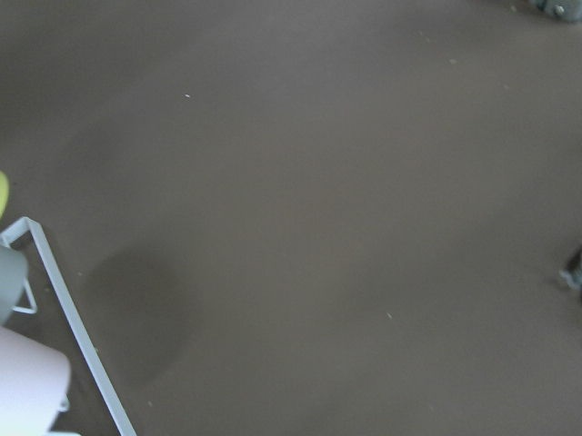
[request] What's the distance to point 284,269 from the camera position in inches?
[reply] The camera is 11.8 inches from point 284,269.
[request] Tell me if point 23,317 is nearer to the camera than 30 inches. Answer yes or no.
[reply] Yes.
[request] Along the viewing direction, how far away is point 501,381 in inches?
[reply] Point 501,381 sits about 9.4 inches away.
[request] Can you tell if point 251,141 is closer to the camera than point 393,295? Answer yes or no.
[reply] No.
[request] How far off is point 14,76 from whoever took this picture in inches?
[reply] That's 19.4 inches.
